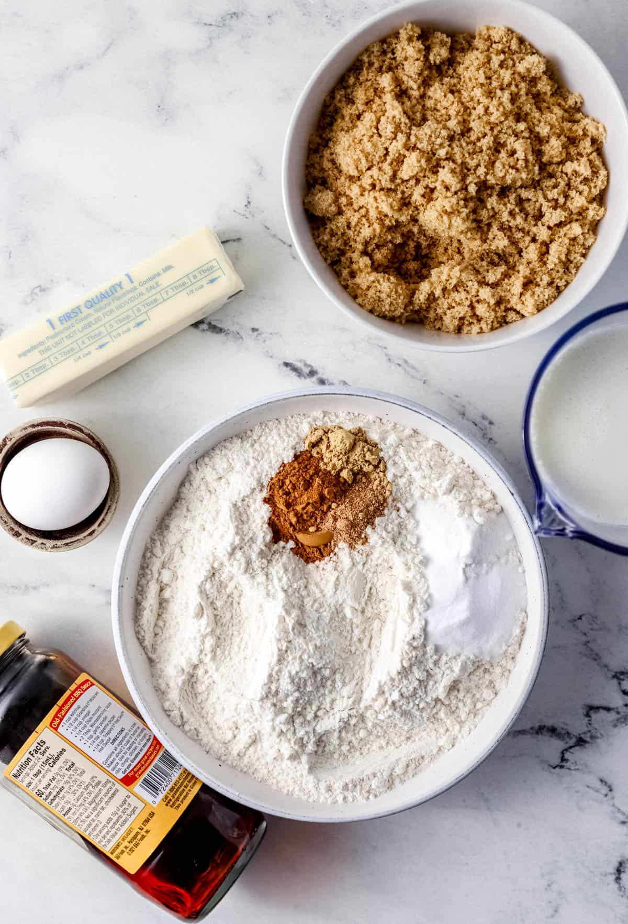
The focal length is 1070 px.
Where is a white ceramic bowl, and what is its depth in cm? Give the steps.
Pixel: (237, 780)
Endpoints: (148, 484), (503, 732)
Size in pixels = sqrt((503 - 148)^2 + (732 - 484)^2) = 433 px
Real size ≈ 22.0 cm
Depth = focal length * real size / size in pixels = 1070 * 22.0 / 433 = 54.4 cm
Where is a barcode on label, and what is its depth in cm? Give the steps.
Pixel: (158, 778)
Endpoints: (144, 798), (172, 757)
Size in pixels = sqrt((172 - 144)^2 + (798 - 757)^2) = 50 px
Real size ≈ 2.5 cm
Depth = focal length * real size / size in pixels = 1070 * 2.5 / 50 = 53.5 cm
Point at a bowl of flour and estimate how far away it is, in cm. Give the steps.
Pixel: (334, 614)
Endpoints: (116, 614), (545, 606)
Size in pixels = sqrt((545 - 116)^2 + (614 - 606)^2) = 429 px
Real size ≈ 21.7 cm
Depth = focal length * real size / size in pixels = 1070 * 21.7 / 429 = 54.1 cm
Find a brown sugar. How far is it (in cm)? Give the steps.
Pixel: (453, 178)
Endpoints: (409, 23), (498, 325)
Size in pixels = sqrt((498 - 409)^2 + (325 - 23)^2) = 315 px
Real size ≈ 15.6 cm
Depth = focal length * real size / size in pixels = 1070 * 15.6 / 315 = 53.0 cm
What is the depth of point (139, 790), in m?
0.540
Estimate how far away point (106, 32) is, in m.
0.590
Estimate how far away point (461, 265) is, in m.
0.534
